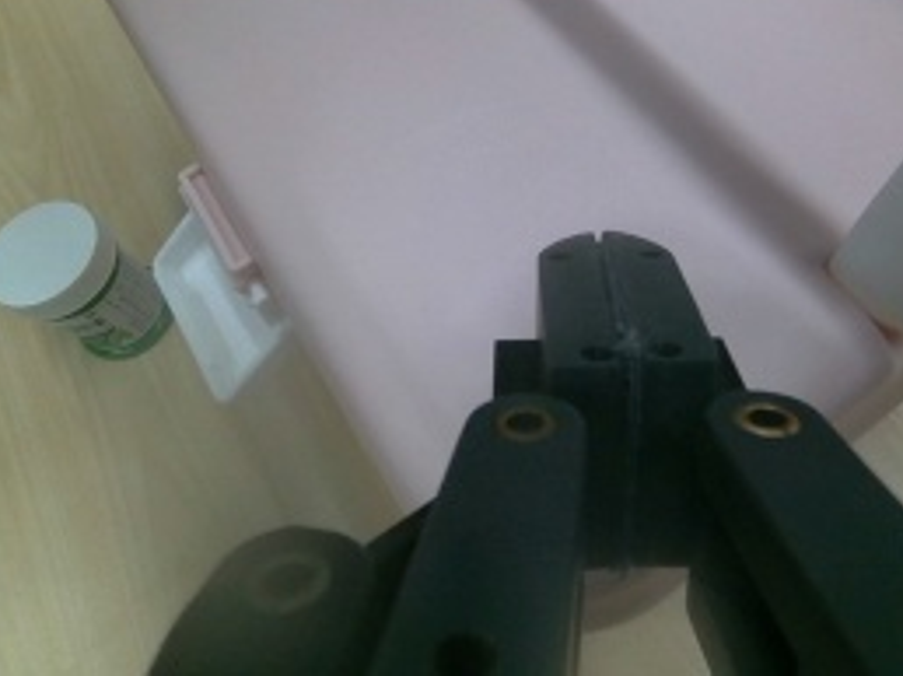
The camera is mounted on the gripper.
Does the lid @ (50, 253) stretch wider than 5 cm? no
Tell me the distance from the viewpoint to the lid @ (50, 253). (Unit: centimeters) 25.6 cm
